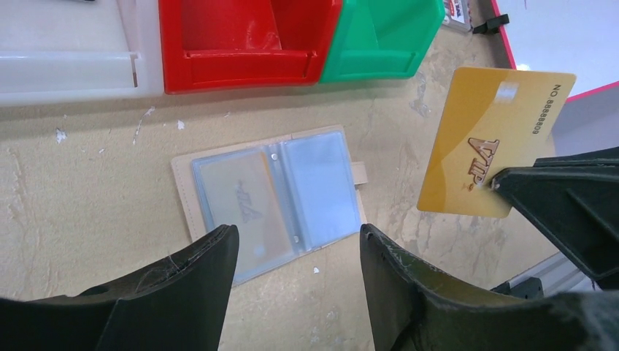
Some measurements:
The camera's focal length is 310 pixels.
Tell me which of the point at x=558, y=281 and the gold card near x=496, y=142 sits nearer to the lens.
the gold card near x=496, y=142
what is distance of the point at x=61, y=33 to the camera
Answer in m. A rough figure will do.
Depth: 0.20 m.
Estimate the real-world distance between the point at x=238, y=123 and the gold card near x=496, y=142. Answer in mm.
Looks like 183 mm.
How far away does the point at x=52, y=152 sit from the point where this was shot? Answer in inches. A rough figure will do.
It's roughly 7 in from the lens.
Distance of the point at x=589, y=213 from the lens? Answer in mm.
162 mm or so.
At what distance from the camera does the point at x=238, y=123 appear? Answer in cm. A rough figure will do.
25 cm.
